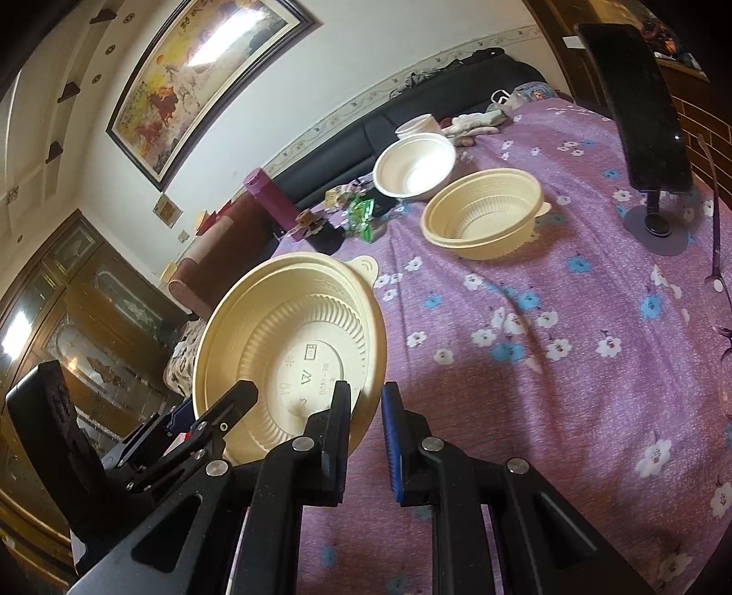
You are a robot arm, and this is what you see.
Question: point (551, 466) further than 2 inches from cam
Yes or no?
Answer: Yes.

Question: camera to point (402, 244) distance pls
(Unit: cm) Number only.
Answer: 38.8

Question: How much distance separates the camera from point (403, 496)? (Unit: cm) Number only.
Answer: 6.4

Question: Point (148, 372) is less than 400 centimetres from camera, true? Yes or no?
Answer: Yes.

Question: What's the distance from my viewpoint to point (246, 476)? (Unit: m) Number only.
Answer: 0.068

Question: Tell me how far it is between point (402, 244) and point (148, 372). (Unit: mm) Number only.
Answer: 3393

